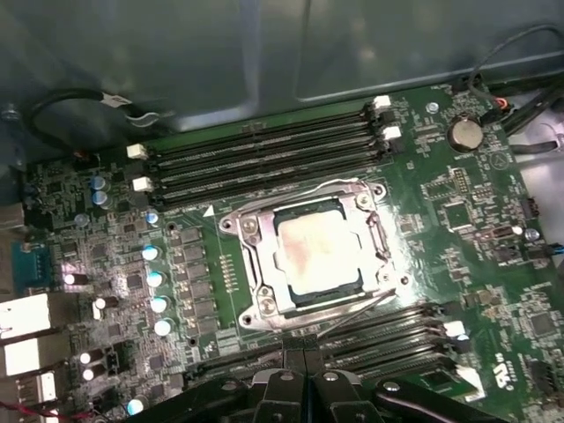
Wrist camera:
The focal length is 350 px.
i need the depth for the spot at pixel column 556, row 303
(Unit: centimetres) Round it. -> 21
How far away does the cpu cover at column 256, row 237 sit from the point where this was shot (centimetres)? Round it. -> 20
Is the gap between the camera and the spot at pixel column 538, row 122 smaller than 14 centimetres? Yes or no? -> no
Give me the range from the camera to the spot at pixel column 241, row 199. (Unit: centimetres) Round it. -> 21
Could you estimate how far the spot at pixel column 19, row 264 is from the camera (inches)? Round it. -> 7
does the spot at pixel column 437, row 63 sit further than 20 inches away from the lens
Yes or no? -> no
